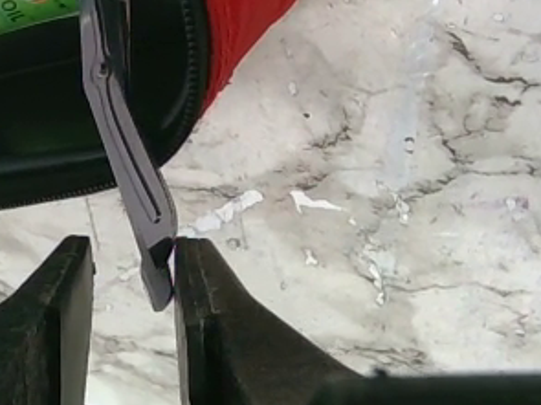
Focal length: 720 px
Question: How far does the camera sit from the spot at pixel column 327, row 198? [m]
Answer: Close to 0.257 metres.

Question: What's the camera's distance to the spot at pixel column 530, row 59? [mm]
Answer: The camera is 207 millimetres from the spot at pixel column 530, row 59.

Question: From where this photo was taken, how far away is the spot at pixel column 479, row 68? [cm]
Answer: The camera is 21.3 centimetres from the spot at pixel column 479, row 68.

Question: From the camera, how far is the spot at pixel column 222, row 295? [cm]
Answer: 10.8 centimetres, roughly.

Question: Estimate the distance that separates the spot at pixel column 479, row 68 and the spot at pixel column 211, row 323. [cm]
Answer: About 14.5 centimetres apart.

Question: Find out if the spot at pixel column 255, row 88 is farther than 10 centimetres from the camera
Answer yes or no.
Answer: Yes

